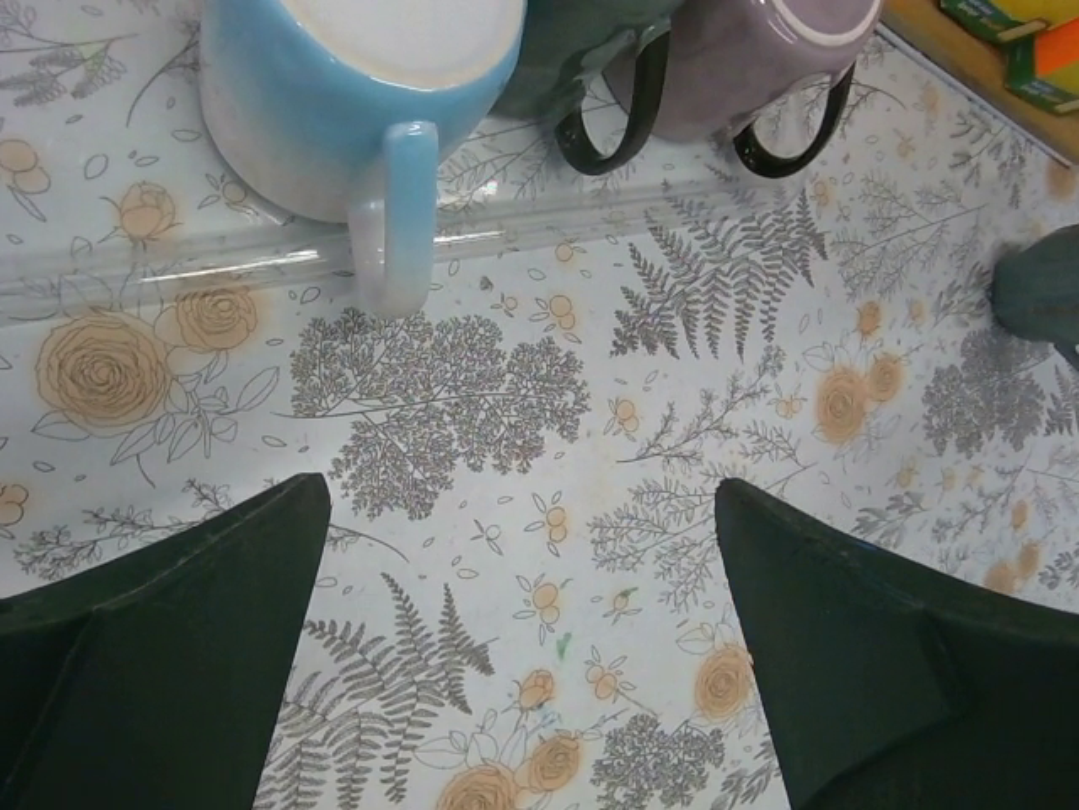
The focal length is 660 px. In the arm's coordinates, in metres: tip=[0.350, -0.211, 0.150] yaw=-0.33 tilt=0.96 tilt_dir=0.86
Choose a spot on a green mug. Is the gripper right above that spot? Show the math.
Green mug: pixel (575, 37)
Going straight down, the gripper lands at: (369, 452)
Offset right in the picture: about 0.050 m
Offset up in the picture: about 0.142 m
Picture right, in the arm's axes = (cos(yaw), sin(yaw)) = (cos(-0.33), sin(-0.33)) = (0.946, -0.324)
Picture up, in the arm's axes = (-sin(yaw), cos(yaw)) = (0.324, 0.946)
Move = offset right * picture right + offset up * picture up = 0.050 * (0.946, -0.324) + 0.142 * (0.324, 0.946) = (0.093, 0.118) m
Target = tip + move = (0.350, -0.211) + (0.093, 0.118) = (0.443, -0.093) m
Length of the move = sqrt(0.093^2 + 0.118^2) = 0.150 m
Lined up (within 0.02 m)? 0.150 >= 0.02, so no
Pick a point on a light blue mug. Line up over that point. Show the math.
Light blue mug: pixel (339, 102)
Going straight down, the gripper lands at: (369, 452)
Offset right in the picture: about -0.032 m
Offset up in the picture: about 0.096 m
Picture right, in the arm's axes = (cos(yaw), sin(yaw)) = (cos(-0.33), sin(-0.33)) = (0.946, -0.324)
Picture up, in the arm's axes = (-sin(yaw), cos(yaw)) = (0.324, 0.946)
Move = offset right * picture right + offset up * picture up = -0.032 * (0.946, -0.324) + 0.096 * (0.324, 0.946) = (0.001, 0.101) m
Target = tip + move = (0.350, -0.211) + (0.001, 0.101) = (0.351, -0.110) m
Length of the move = sqrt(0.001^2 + 0.101^2) = 0.101 m
Lined up already (within 0.02 m)? 0.101 >= 0.02, so no
